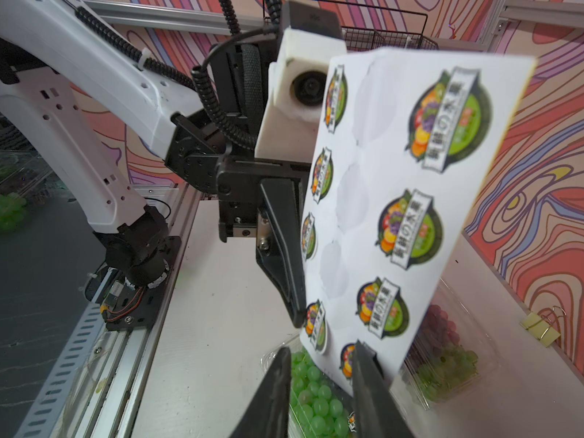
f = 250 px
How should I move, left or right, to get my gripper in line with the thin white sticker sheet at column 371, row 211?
right
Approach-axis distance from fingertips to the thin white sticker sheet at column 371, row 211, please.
around 0.010 m
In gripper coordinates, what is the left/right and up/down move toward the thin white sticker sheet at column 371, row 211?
right: 0.015 m, up: 0.054 m
